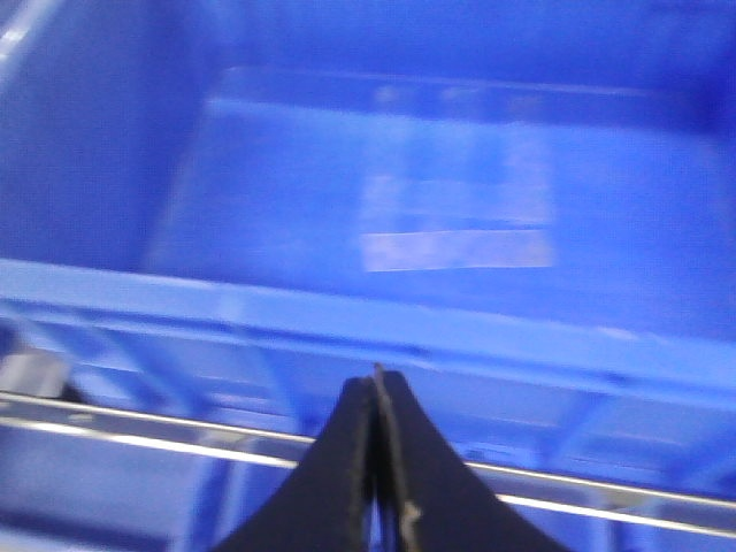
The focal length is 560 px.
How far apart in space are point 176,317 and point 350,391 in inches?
3.84

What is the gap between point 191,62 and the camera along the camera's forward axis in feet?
1.351

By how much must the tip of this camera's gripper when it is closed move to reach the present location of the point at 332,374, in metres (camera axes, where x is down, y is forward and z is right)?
(0.013, 0.113, -0.017)

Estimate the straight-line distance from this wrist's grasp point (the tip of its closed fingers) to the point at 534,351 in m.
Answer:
0.070

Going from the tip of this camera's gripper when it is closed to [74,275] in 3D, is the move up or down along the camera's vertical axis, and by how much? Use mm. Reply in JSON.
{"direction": "up", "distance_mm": 28}

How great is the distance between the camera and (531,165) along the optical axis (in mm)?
394

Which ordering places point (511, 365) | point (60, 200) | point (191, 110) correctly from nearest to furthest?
point (511, 365) → point (60, 200) → point (191, 110)

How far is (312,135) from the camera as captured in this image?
16.62 inches

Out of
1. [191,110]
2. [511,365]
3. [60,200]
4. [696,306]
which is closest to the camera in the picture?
[511,365]

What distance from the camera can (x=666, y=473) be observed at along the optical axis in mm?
276

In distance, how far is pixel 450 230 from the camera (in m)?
0.368

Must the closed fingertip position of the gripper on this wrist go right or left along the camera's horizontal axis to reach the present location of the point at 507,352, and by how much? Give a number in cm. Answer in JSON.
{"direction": "right", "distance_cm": 4.0}

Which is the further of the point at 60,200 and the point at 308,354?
the point at 60,200

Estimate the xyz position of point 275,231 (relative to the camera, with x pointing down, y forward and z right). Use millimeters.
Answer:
(-22, 378, -66)

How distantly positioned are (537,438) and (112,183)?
0.855 feet

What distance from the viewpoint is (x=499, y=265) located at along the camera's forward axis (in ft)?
1.151

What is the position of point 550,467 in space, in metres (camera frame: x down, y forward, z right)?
(0.100, 0.279, 0.087)

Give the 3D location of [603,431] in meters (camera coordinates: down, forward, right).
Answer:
(0.070, 0.236, 0.096)

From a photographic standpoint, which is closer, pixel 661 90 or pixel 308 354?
pixel 308 354

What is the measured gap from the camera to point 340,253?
0.366 meters

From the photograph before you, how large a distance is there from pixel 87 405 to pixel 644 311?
312mm

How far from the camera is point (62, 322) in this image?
0.663 feet

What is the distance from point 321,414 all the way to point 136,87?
0.723 feet

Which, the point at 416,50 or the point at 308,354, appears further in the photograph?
the point at 416,50

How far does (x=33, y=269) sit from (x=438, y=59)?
327mm

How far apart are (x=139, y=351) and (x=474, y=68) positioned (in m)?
0.318

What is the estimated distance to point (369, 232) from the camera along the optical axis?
372 mm
